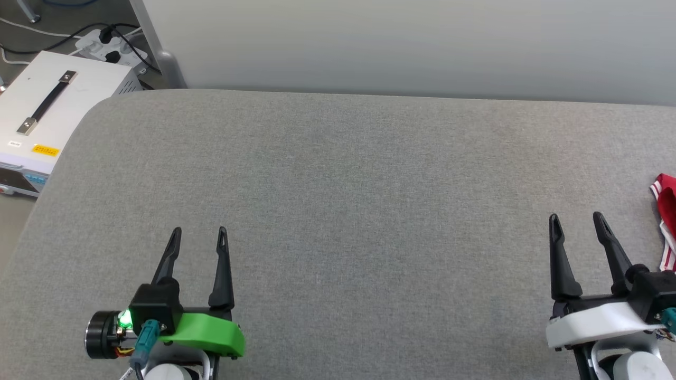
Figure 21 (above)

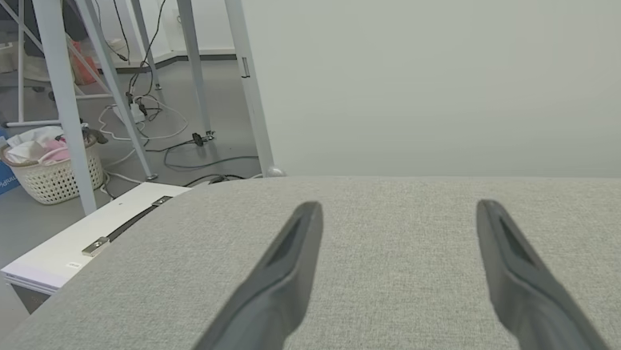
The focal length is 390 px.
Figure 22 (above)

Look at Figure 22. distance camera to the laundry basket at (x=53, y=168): 134.0 cm
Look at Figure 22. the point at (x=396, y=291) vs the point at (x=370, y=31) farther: The point at (x=370, y=31)
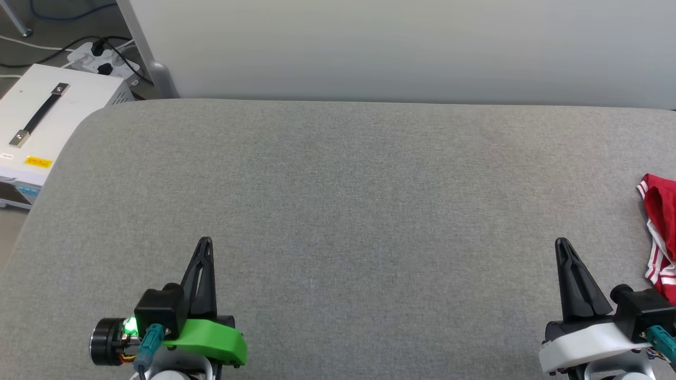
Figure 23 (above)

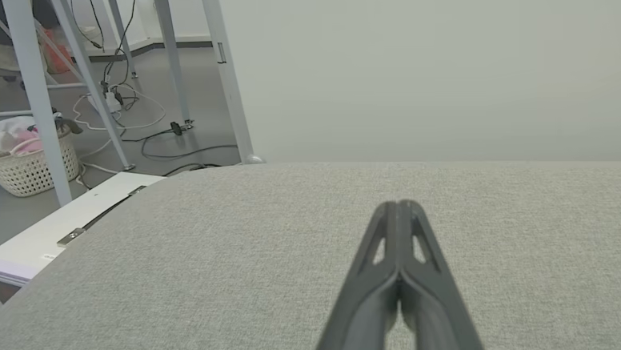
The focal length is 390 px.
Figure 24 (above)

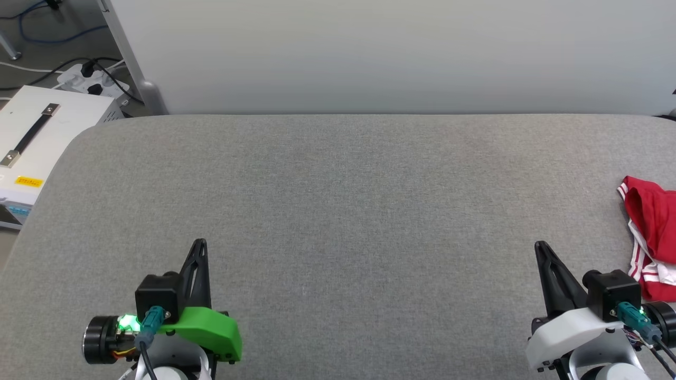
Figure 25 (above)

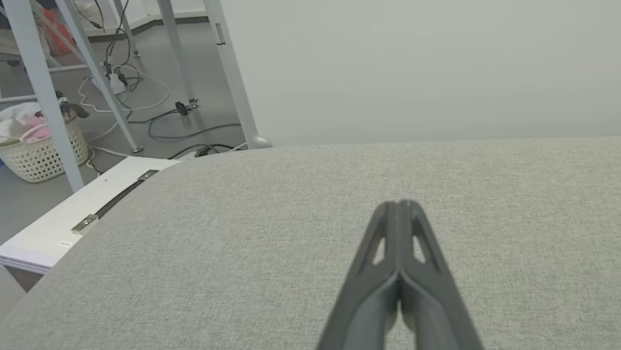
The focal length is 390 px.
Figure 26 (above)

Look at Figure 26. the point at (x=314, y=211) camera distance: 36.7 cm
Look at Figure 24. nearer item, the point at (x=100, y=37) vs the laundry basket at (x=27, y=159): The laundry basket at (x=27, y=159)
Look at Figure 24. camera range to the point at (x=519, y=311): 23.6 cm
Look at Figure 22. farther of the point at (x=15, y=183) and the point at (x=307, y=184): The point at (x=15, y=183)
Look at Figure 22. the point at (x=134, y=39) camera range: 272.6 cm
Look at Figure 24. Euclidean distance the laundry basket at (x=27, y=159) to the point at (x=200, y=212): 114.3 cm
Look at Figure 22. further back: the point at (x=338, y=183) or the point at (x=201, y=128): The point at (x=201, y=128)
